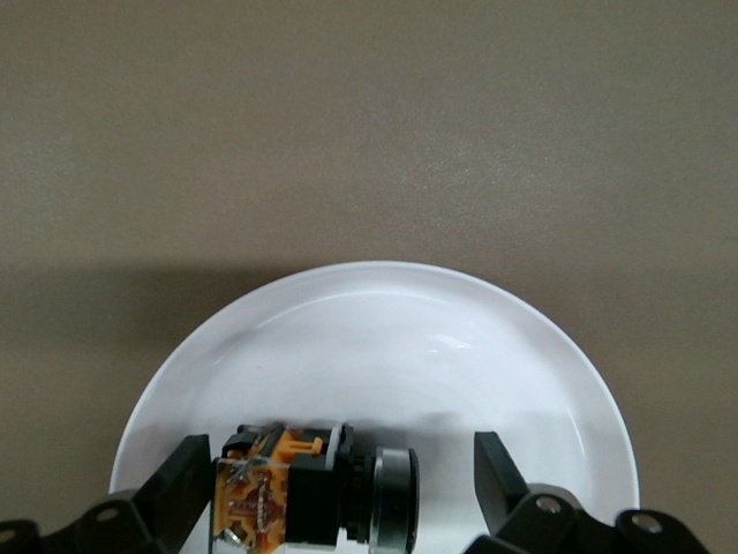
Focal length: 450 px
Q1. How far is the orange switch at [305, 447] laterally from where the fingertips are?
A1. Left: 1.2 cm.

